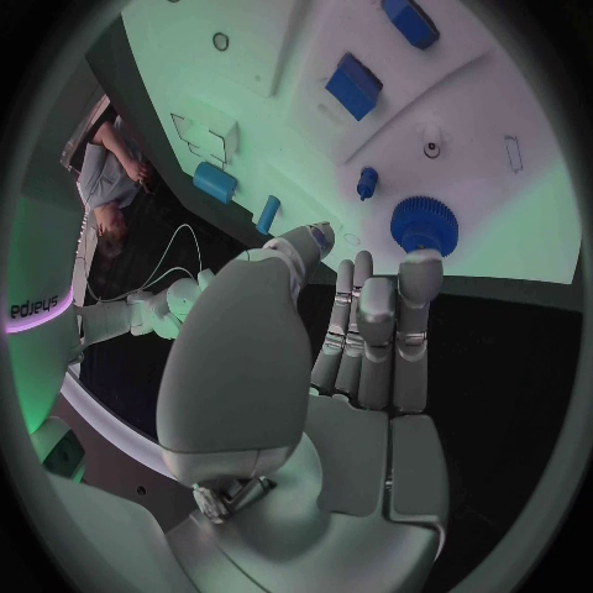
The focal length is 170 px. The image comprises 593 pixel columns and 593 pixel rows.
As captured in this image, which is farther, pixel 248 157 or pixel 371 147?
pixel 248 157

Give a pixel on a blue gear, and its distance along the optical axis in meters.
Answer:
[424,225], 0.108 meters

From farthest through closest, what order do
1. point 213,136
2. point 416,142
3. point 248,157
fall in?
1. point 248,157
2. point 213,136
3. point 416,142

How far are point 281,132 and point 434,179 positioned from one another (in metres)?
0.124

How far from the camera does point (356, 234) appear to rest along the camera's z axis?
0.202 meters

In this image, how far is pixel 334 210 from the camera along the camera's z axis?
18.4cm

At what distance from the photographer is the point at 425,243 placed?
11.4 centimetres

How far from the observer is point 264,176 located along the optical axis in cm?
18.3

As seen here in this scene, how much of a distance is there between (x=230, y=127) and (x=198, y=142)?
55 millimetres

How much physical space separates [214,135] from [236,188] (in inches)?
5.08

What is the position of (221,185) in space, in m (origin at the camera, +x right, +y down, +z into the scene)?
(-0.110, -0.128, 0.205)

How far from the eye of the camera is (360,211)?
16.4 cm

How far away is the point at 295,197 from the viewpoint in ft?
0.622

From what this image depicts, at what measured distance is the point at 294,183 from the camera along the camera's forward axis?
0.173m

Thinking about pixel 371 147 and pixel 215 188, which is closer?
pixel 371 147

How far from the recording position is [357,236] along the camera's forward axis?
205 millimetres

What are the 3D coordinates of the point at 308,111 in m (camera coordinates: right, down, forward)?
(0.006, -0.098, 0.085)

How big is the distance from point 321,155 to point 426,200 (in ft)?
0.297
